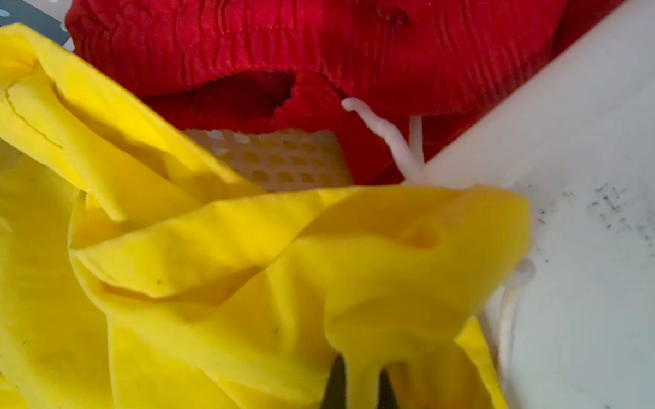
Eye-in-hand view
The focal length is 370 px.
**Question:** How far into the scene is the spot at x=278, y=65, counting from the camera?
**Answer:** 15.4 cm

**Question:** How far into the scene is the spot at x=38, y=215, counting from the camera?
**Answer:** 17.7 cm

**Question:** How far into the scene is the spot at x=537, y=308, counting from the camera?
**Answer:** 16.7 cm

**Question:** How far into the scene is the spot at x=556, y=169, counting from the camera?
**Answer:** 16.7 cm

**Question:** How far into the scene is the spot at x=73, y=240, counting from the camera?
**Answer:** 13.3 cm

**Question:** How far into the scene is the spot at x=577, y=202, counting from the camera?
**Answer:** 16.2 cm

